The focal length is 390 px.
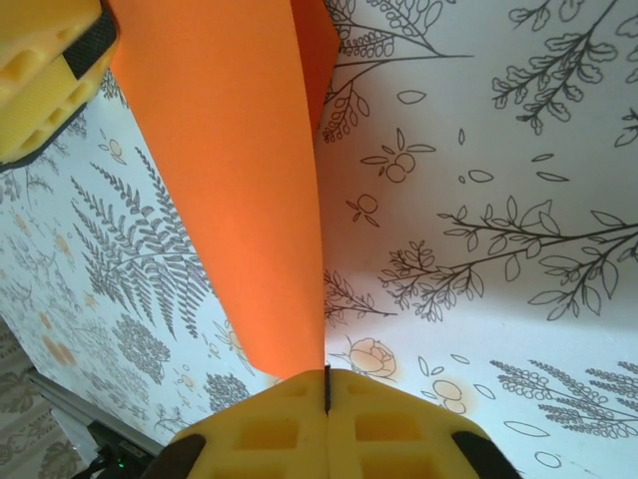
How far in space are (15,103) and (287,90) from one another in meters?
0.10

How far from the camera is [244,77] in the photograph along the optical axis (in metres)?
0.09

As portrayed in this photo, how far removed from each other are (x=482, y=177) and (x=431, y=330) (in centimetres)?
4.9

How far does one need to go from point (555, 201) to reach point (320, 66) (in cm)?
6.1

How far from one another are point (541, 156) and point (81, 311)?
0.32 meters

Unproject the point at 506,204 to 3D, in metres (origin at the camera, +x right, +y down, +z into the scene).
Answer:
(0.042, -0.008, 0.086)

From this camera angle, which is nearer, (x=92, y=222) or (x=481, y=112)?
(x=481, y=112)

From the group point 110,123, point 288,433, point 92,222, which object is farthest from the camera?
point 92,222

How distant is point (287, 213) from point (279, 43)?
0.125ft

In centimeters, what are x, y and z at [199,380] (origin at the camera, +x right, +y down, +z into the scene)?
(-7.0, 8.2, 22.7)

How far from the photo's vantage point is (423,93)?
3.37 inches

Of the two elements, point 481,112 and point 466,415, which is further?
point 466,415

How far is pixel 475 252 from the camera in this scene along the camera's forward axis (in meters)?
0.10

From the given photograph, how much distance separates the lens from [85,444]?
544 mm

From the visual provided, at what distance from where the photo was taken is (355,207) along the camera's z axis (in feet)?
0.36

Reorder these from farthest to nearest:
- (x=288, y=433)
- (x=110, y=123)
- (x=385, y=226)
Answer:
(x=110, y=123), (x=385, y=226), (x=288, y=433)

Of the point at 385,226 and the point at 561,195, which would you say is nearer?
the point at 561,195

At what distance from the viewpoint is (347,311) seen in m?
0.13

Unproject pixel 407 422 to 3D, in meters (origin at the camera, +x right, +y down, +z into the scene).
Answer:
(0.016, 0.033, 0.069)

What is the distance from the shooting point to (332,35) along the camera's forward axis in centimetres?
9.0

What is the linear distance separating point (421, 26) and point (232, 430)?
85mm

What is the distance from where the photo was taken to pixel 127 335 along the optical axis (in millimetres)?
261

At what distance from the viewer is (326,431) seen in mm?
62
